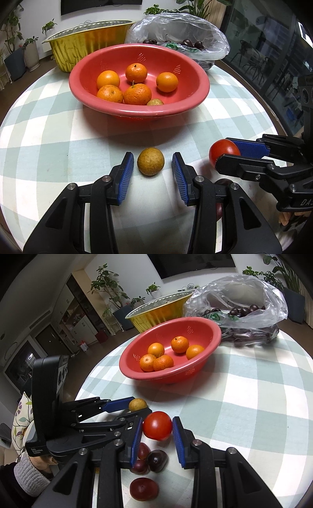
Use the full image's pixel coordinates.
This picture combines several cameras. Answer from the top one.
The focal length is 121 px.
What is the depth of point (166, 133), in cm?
15.6
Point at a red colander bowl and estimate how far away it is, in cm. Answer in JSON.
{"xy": [195, 101], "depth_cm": 11.4}
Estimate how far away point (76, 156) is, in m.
0.12
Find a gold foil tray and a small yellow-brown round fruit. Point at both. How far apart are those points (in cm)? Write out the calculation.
Gold foil tray: pixel (88, 46), depth ≈ 17.5 cm
Small yellow-brown round fruit: pixel (151, 164), depth ≈ 10.7 cm
Gap across the image ≈ 22.6 cm
Depth gap = 17.5 − 10.7 = 6.8 cm
Total distance = √(gap across the image² + depth gap²) = √(22.6² + 6.8²) = 23.6 cm
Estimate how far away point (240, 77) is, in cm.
178.6
